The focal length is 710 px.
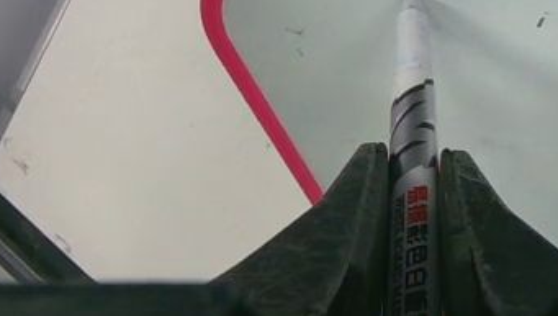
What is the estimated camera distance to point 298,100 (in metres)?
0.208

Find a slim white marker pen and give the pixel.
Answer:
[409,67]

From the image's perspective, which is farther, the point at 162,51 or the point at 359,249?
the point at 162,51

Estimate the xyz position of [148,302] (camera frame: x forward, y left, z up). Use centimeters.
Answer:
(3.5, 0.6, -0.6)

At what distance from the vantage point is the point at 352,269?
0.083 m

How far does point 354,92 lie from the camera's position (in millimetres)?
201

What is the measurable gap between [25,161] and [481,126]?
0.435 metres

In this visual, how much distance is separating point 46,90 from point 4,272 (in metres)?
0.134

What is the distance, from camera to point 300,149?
22.0cm

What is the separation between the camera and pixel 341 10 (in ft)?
0.606

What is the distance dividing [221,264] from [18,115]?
0.673ft

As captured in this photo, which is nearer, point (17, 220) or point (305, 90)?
point (305, 90)

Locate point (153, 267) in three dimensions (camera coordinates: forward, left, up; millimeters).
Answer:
(503, 79, -70)

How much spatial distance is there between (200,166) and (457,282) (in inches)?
15.97

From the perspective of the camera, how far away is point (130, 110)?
51.3cm

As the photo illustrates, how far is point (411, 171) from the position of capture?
12.9 cm

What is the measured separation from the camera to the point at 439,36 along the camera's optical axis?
7.24 inches

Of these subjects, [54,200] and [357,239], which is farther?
[54,200]
